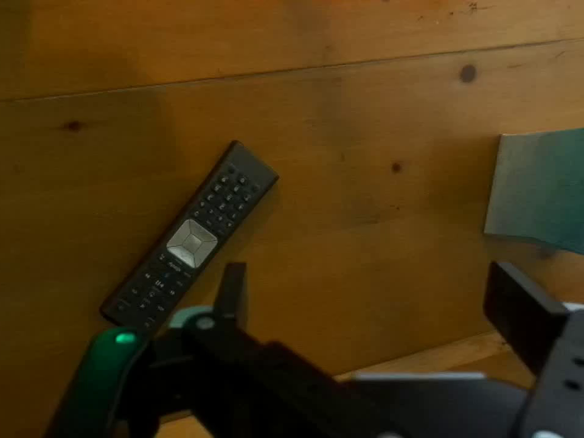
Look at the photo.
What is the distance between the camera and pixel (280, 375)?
Estimated at 3.5 inches.
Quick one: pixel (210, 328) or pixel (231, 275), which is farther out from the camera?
I think pixel (231, 275).
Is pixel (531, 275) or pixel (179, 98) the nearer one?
pixel (179, 98)
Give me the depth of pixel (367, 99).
Approximately 17.2 inches.
